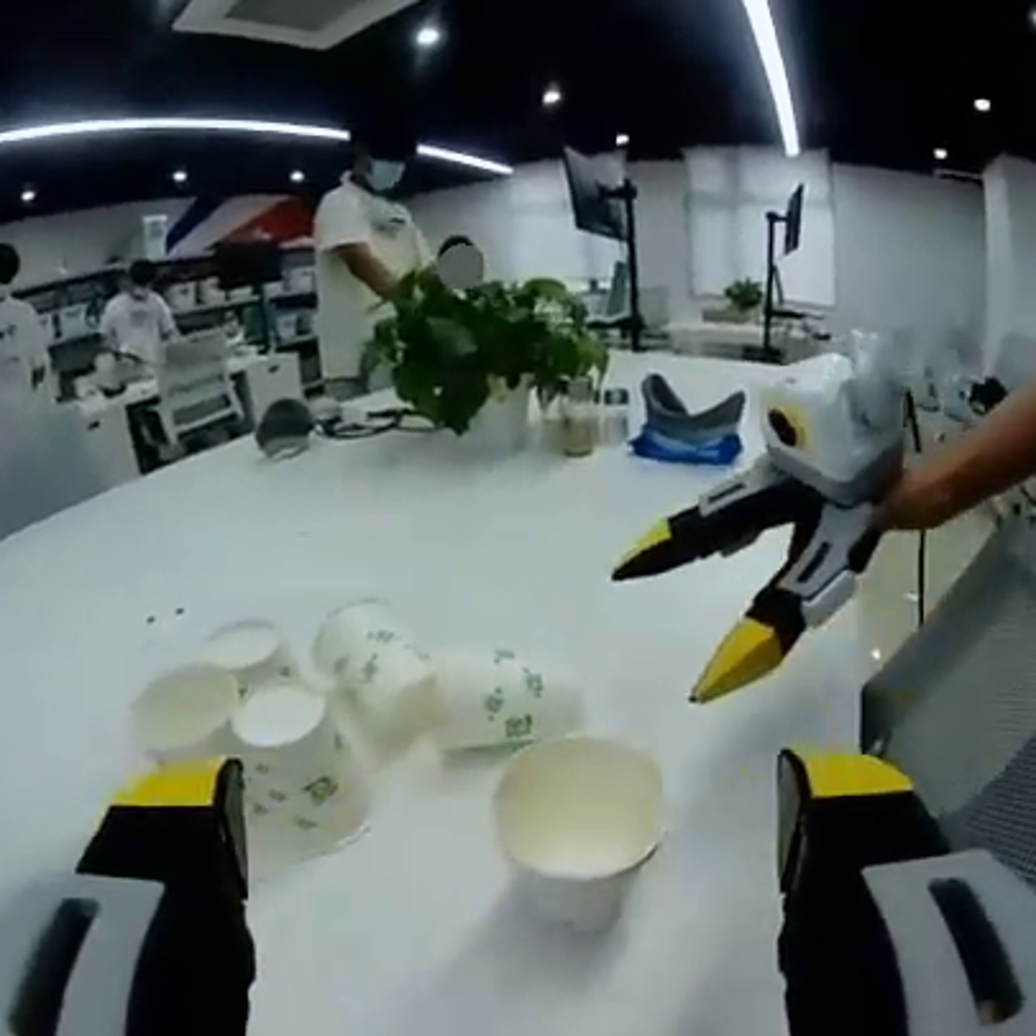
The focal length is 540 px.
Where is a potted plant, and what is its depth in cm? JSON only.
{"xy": [469, 349], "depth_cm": 74.9}
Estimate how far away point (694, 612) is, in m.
0.451
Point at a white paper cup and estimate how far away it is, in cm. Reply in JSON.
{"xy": [576, 801], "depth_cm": 20.3}
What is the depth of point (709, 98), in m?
3.629
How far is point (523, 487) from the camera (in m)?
0.751
